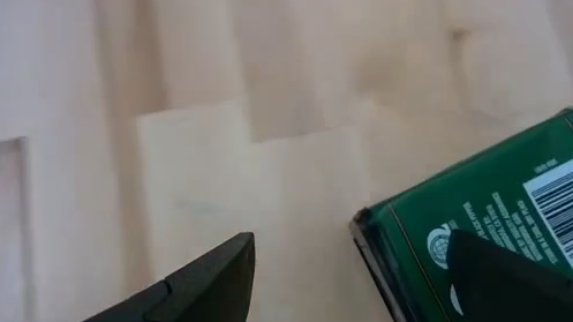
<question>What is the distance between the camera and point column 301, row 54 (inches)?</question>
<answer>The camera is 6.0in from point column 301, row 54.</answer>
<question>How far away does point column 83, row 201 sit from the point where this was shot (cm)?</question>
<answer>Looks like 14.5cm.</answer>
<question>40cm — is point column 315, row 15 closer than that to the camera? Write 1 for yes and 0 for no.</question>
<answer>1</answer>
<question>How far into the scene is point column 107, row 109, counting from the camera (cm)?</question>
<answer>15.3cm.</answer>
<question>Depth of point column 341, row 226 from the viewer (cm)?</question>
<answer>I'd say 13.5cm.</answer>
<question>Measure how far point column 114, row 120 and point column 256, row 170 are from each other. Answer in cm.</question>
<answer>Approximately 5.9cm.</answer>
